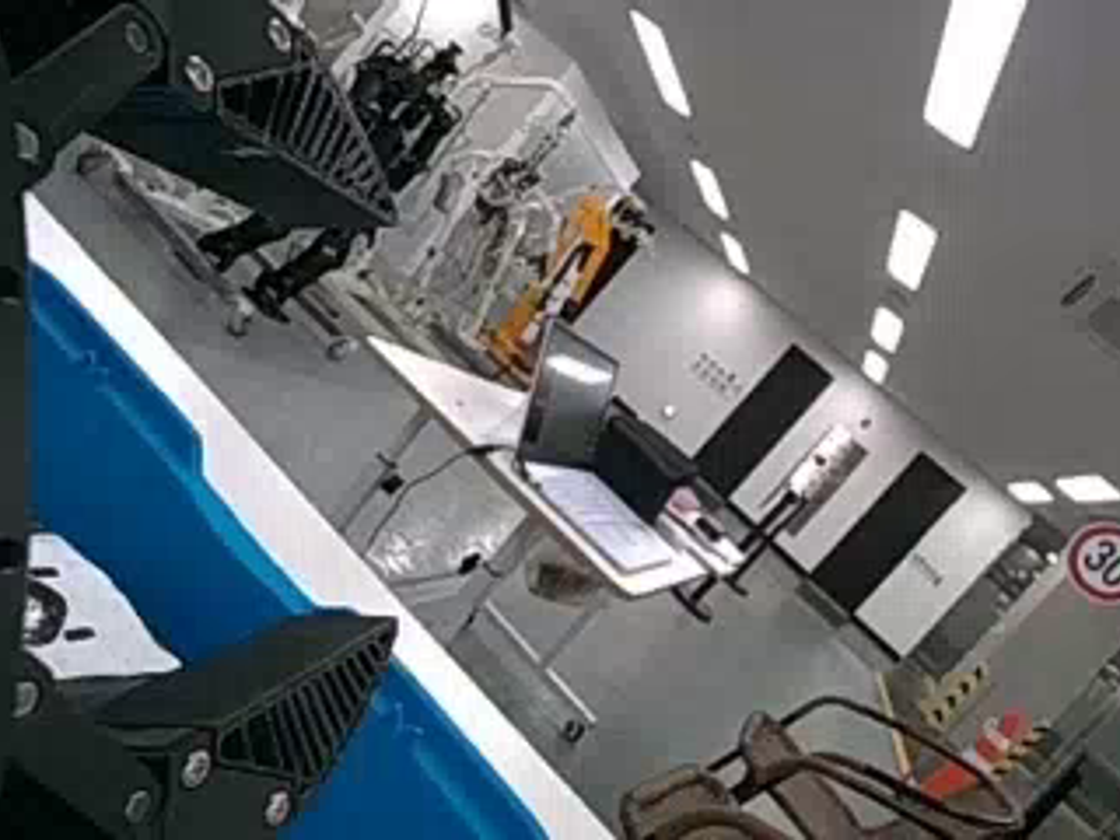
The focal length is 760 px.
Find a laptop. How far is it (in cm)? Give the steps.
Pixel: (575, 383)
Edge pixels: (546, 337), (611, 558)
Apparent size = √((611 - 546)² + (558 - 337)²) = 230 px
Physical size ≈ 36.0 cm
Distance = focal length × physical size / apparent size = 760 × 36.0 / 230 = 119.0 cm
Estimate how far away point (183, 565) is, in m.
0.26
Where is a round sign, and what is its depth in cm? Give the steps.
Pixel: (1111, 558)
Edge pixels: (1111, 523), (1111, 603)
Apparent size = 603 - 523 = 80 px
Physical size ≈ 45.5 cm
Distance = focal length × physical size / apparent size = 760 × 45.5 / 80 = 432.2 cm
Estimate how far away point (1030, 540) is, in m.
8.54
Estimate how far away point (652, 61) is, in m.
5.64
